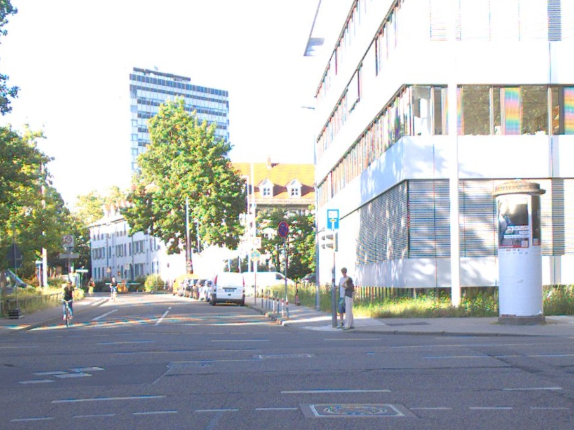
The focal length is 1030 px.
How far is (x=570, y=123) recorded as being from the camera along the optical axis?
4273 centimetres

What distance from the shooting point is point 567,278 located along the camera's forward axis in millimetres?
42127

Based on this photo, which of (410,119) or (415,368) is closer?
(415,368)

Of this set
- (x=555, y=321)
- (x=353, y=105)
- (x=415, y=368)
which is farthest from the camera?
(x=353, y=105)

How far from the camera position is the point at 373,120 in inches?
2044

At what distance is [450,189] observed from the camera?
42.3m

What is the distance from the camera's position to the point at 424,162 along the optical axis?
138 ft

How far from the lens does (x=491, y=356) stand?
18.7 m

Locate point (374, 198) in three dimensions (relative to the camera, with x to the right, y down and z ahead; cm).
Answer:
(450, -81, 5266)

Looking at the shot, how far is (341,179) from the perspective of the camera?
69.7 m

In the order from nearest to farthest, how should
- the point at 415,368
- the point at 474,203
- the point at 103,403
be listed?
the point at 103,403
the point at 415,368
the point at 474,203

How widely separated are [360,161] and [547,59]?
18591mm

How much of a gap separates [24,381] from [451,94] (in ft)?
82.7

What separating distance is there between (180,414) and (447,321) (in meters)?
22.0

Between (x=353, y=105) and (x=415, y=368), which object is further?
(x=353, y=105)

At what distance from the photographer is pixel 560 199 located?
139ft

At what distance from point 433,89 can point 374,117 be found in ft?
15.0

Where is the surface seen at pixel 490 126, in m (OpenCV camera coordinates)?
(9.45, -3.92, 47.32)

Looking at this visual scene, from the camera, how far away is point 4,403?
1374 centimetres

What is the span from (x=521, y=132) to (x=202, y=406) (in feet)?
107

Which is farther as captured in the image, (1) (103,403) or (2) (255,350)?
(2) (255,350)

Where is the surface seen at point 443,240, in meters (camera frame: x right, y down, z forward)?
(6.48, 1.00, 42.16)

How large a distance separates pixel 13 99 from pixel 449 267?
1845 centimetres
